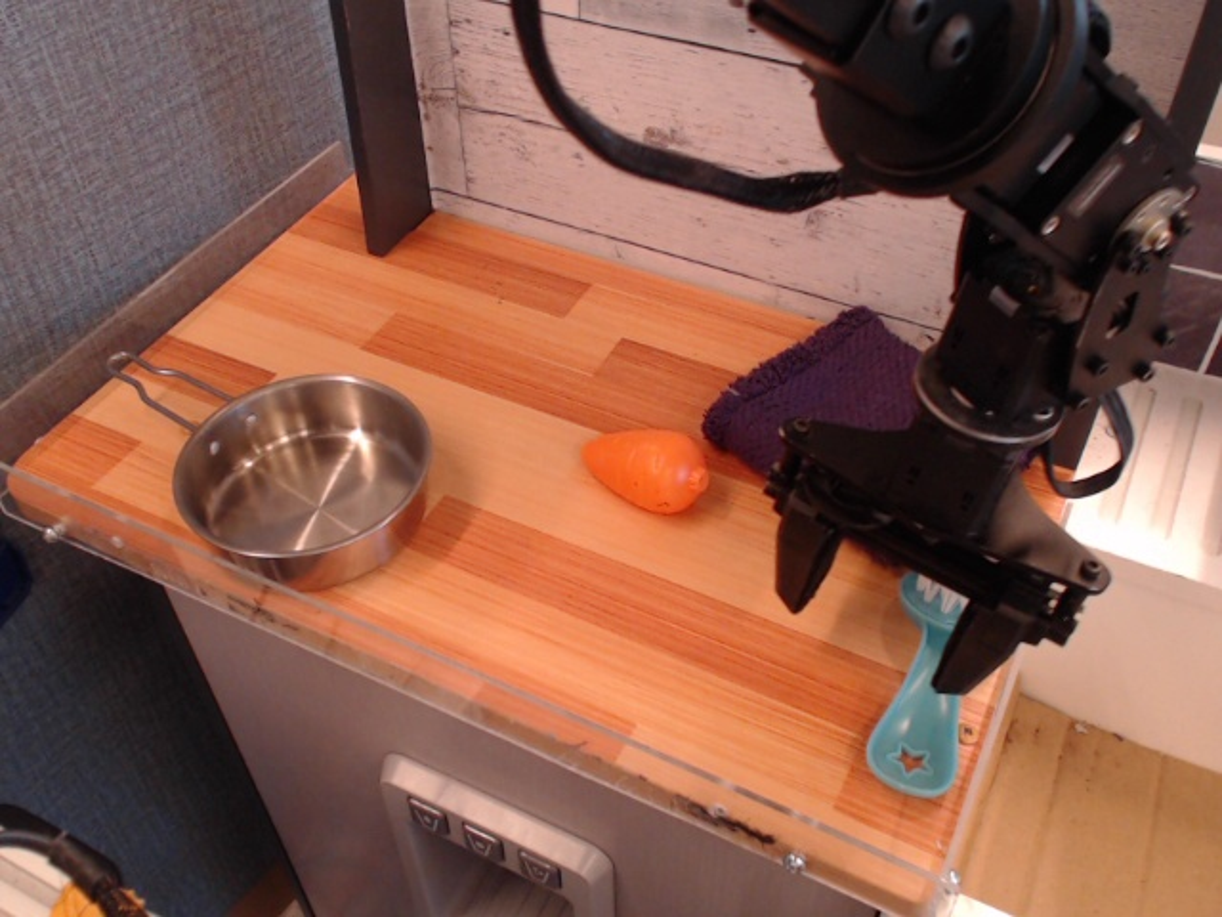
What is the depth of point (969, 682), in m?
0.363
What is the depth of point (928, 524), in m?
0.337
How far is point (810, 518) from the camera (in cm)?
35.9
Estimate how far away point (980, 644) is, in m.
0.350
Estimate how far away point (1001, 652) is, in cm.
34.7
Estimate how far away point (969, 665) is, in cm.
35.8
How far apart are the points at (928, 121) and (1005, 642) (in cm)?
19.5
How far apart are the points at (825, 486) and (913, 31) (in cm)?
19.5
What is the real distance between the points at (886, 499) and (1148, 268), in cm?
10.4
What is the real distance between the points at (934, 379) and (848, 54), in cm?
14.9
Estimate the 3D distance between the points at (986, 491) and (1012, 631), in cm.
4.8
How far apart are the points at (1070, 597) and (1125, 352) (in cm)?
8.1
